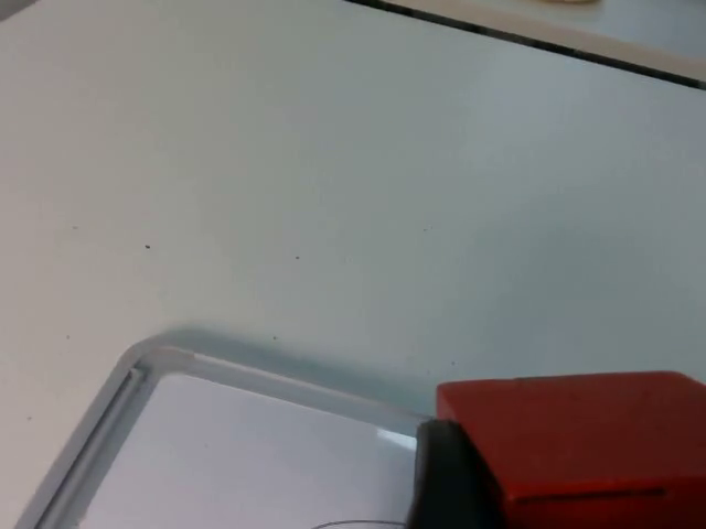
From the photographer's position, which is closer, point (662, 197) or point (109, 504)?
point (109, 504)

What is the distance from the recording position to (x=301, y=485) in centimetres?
24.0

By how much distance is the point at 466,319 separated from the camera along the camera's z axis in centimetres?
32.3

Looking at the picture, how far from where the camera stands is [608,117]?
50.8cm

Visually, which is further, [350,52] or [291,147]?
[350,52]

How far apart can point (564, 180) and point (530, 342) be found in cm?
15.6

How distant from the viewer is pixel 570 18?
834 millimetres

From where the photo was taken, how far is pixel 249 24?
549 millimetres

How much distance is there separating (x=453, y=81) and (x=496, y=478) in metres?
0.463

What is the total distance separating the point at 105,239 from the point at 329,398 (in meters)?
0.144

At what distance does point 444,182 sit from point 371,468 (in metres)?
0.213

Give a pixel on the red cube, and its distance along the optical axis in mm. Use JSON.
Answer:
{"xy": [585, 442], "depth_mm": 106}

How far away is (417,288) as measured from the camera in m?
0.335

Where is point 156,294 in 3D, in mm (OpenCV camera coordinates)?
(-91, 8, 308)

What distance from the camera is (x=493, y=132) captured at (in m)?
0.468

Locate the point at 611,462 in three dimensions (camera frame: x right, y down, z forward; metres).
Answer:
(0.037, 0.027, 0.100)

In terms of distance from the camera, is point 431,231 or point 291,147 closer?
point 431,231

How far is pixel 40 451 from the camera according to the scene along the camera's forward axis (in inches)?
9.48
